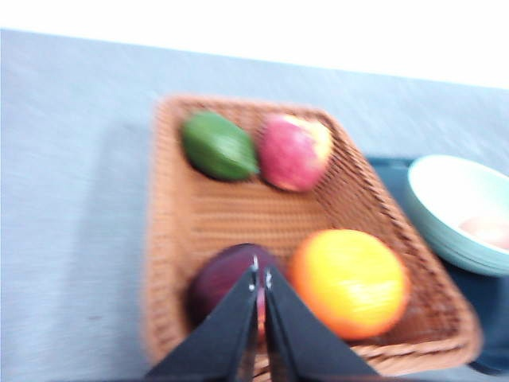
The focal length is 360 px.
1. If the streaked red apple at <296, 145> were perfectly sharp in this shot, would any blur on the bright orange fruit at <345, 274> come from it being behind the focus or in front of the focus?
in front of the focus
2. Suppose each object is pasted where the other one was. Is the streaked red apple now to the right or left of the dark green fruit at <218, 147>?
left
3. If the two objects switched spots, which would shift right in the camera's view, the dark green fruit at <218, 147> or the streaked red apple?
the dark green fruit
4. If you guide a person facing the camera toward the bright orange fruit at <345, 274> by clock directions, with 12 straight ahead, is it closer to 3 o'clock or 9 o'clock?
9 o'clock
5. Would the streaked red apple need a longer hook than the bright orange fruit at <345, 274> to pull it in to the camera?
yes
